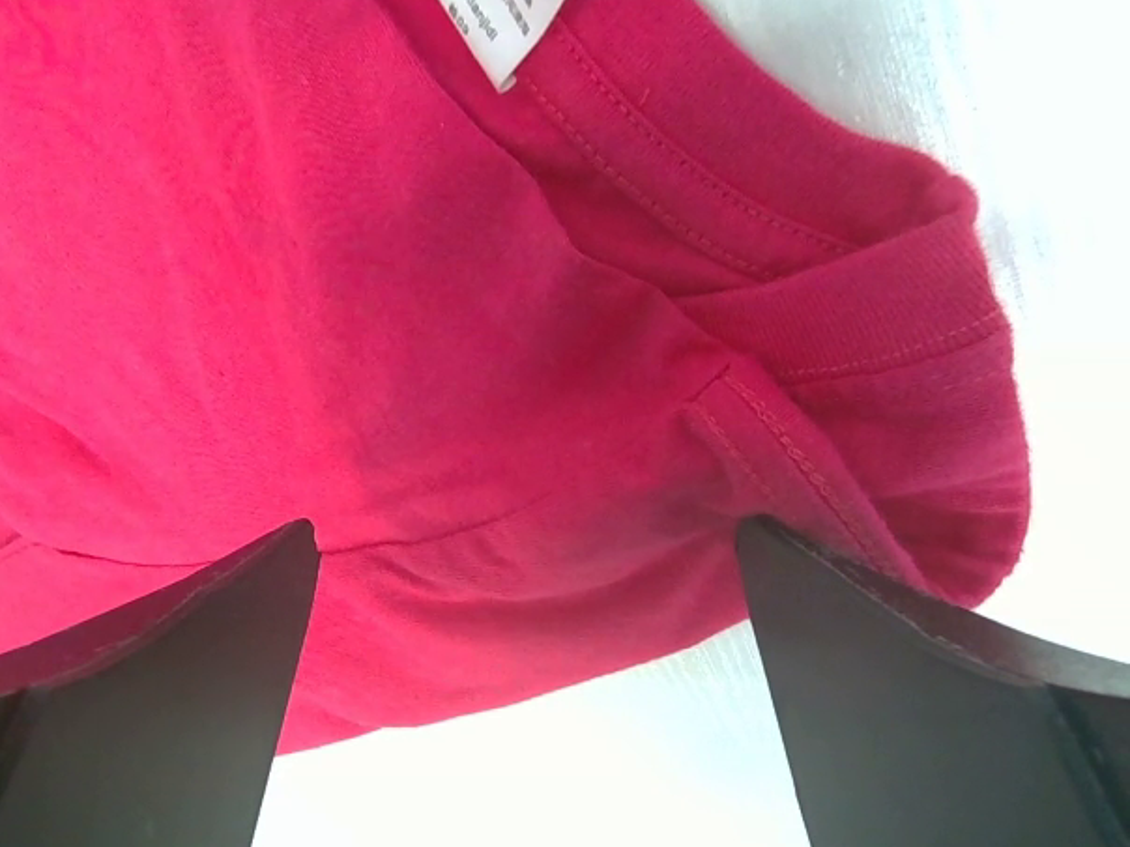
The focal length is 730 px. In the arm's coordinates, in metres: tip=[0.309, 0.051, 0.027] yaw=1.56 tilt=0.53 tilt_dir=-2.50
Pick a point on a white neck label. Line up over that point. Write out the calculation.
White neck label: pixel (504, 27)
Going straight down, the gripper lands at: (537, 519)
Gap right in the image ≈ -0.006 m
Gap up in the image ≈ 0.091 m
Image right, in the arm's axes = (cos(yaw), sin(yaw)) = (cos(1.56), sin(1.56)) = (0.011, 1.000)
Image up, in the arm's axes = (-sin(yaw), cos(yaw)) = (-1.000, 0.011)
Move = gap right × image right + gap up × image up = -0.006 × (0.011, 1.000) + 0.091 × (-1.000, 0.011) = (-0.091, -0.005) m
Goal = tip + move = (0.309, 0.051) + (-0.091, -0.005) = (0.218, 0.046) m
Distance to move = √((-0.091)² + (-0.005)²) = 0.091 m
Lined up to begin with (within 0.02 m)? 0.091 ≥ 0.02, so no
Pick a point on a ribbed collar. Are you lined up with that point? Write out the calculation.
Ribbed collar: pixel (870, 328)
Going straight down, the gripper lands at: (537, 519)
Gap right in the image ≈ 0.057 m
Gap up in the image ≈ 0.047 m
Image right, in the arm's axes = (cos(yaw), sin(yaw)) = (cos(1.56), sin(1.56)) = (0.011, 1.000)
Image up, in the arm's axes = (-sin(yaw), cos(yaw)) = (-1.000, 0.011)
Move = gap right × image right + gap up × image up = 0.057 × (0.011, 1.000) + 0.047 × (-1.000, 0.011) = (-0.046, 0.058) m
Goal = tip + move = (0.309, 0.051) + (-0.046, 0.058) = (0.263, 0.109) m
Distance to move = √((-0.046)² + 0.058²) = 0.074 m
Lined up (within 0.02 m)? 0.074 ≥ 0.02, so no
